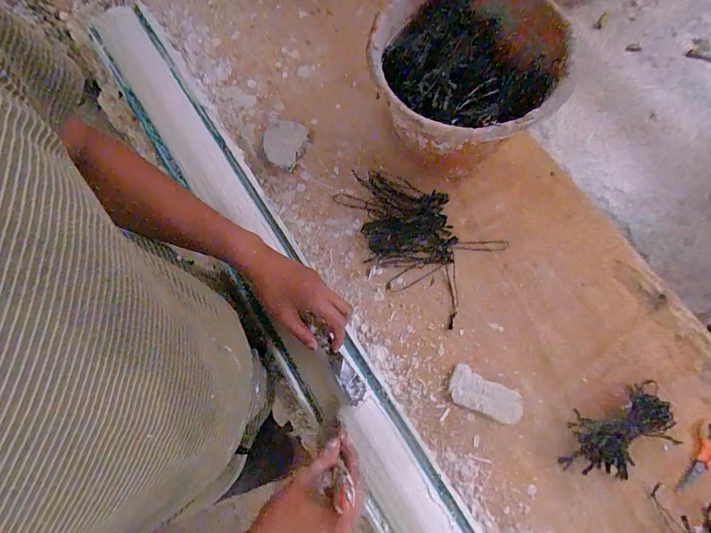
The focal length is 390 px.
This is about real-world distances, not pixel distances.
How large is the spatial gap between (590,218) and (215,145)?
0.640 metres

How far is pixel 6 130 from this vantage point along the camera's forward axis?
240 mm

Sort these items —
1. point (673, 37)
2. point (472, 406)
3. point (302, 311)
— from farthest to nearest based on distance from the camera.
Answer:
point (673, 37) > point (472, 406) > point (302, 311)

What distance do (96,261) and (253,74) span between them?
56.4 centimetres

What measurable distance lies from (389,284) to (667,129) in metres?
1.544

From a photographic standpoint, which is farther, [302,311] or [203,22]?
[203,22]

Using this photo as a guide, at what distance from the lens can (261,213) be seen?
60.6 centimetres

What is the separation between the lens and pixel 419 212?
2.162 feet

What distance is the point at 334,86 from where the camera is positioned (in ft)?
2.381

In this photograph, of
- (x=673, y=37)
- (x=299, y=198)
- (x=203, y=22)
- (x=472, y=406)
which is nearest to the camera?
(x=472, y=406)

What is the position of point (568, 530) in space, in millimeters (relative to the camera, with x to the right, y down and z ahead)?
(290, 361, 535)

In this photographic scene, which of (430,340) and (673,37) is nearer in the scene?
(430,340)

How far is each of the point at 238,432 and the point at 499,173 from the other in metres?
0.561

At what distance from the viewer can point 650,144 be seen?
1.501m

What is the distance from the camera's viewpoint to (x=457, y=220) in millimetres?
655

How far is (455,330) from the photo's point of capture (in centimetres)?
60.5

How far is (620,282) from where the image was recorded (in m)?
0.633

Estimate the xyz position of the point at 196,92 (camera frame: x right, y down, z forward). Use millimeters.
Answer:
(-272, -298, 670)

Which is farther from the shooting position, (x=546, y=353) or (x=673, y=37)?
(x=673, y=37)

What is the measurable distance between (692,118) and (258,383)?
6.159 feet

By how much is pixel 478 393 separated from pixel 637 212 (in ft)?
4.105

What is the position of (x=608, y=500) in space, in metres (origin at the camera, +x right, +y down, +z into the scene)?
(0.349, 0.323, 0.540)

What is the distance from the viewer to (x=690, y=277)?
52.19 inches
